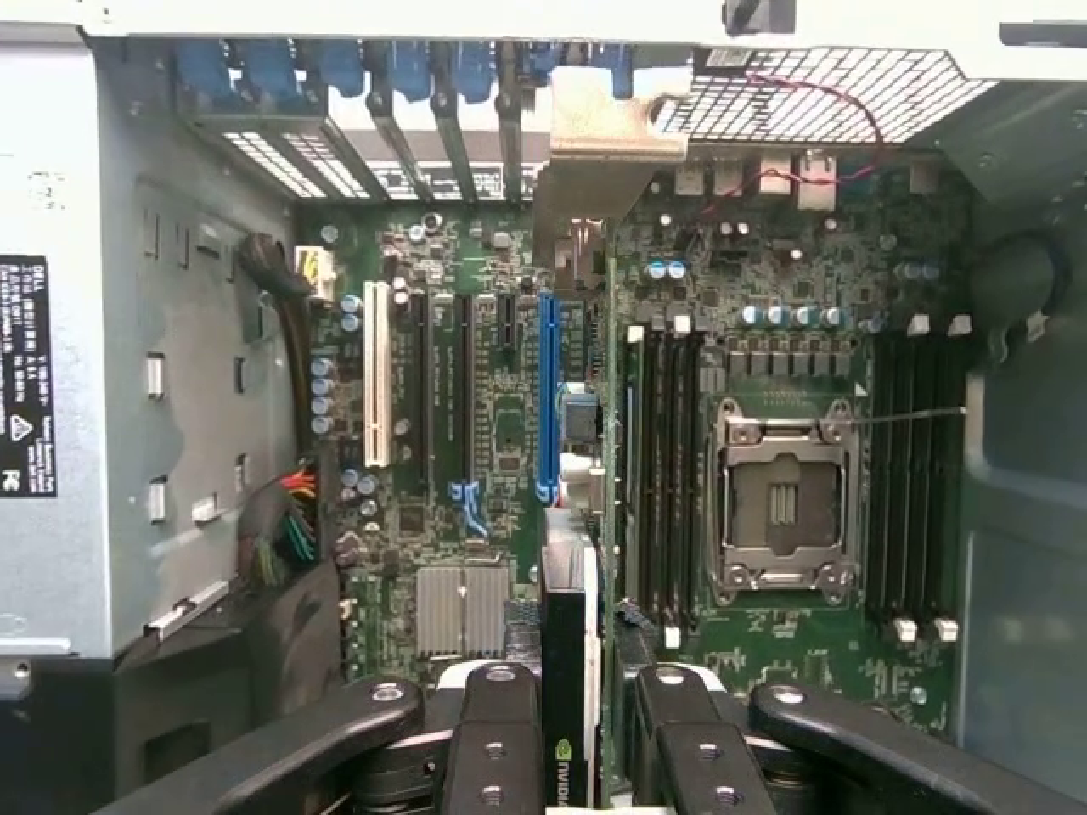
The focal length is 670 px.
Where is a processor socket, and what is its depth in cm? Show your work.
Location: (787, 505)
Endpoints: (783, 420), (783, 590)
Apparent span = 590 - 420 = 170 px
True span ≈ 8.4 cm
Depth = focal length × true span / apparent span = 670 × 8.4 / 170 = 33.1 cm
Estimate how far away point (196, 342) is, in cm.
23.0
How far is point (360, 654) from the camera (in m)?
0.330
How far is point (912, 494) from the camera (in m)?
0.329
